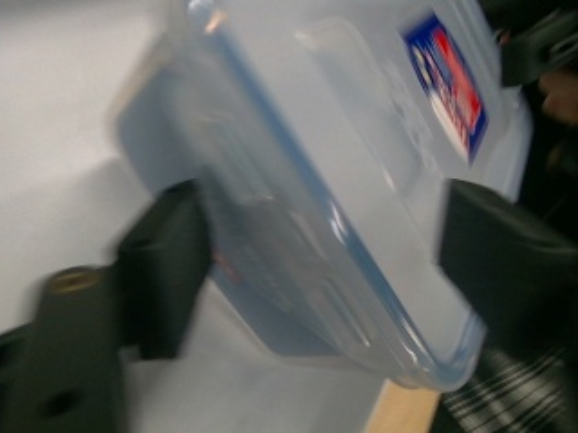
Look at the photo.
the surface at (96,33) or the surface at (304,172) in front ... the surface at (304,172)
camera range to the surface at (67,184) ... 0.131 metres
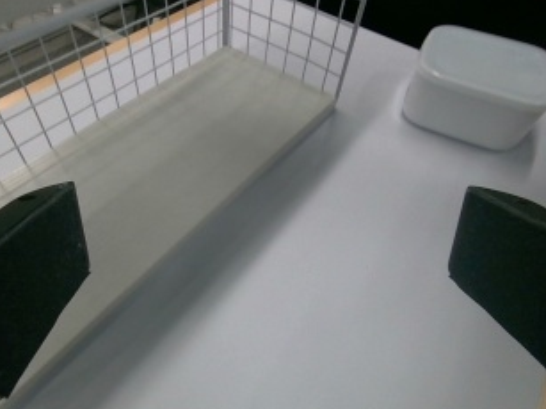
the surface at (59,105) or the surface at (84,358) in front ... the surface at (84,358)
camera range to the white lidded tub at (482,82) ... 0.359 metres
